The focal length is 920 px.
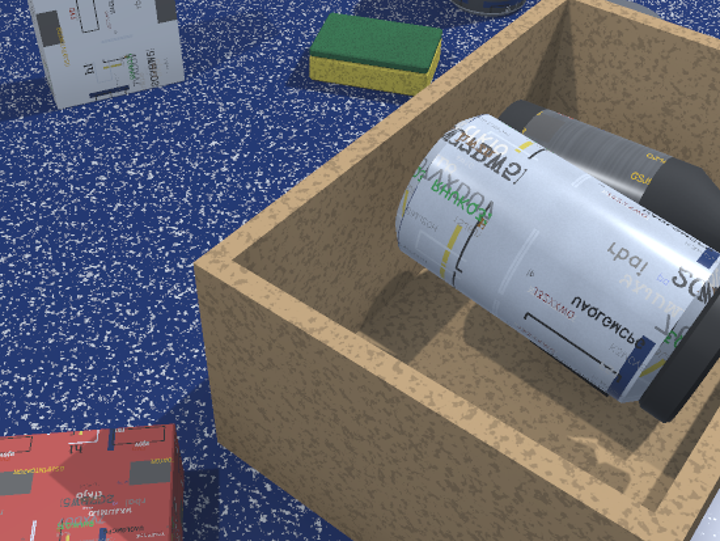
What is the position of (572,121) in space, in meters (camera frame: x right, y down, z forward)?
(0.106, -0.075, 0.459)

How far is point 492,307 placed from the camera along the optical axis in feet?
1.31

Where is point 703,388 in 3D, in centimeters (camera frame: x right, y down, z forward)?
(17.5, 6.0, 47.2)

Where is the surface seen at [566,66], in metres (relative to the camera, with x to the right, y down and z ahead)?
(0.123, -0.122, 0.549)

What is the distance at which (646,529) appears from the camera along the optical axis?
28.2cm

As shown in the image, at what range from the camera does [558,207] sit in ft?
1.24

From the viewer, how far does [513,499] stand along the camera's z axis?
311mm

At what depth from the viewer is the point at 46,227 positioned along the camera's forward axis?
0.55 meters

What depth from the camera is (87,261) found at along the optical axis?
20.89 inches

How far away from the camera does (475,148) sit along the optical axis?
39.2 cm

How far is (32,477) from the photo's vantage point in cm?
38.1

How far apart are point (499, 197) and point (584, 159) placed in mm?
79

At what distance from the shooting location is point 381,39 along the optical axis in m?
0.67
